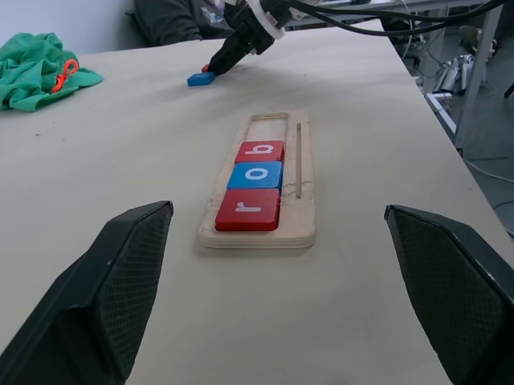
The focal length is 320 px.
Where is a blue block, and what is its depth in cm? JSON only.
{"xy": [255, 174], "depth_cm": 19.7}
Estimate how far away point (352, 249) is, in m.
0.154
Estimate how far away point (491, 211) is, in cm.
16.7
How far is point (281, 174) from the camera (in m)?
0.197
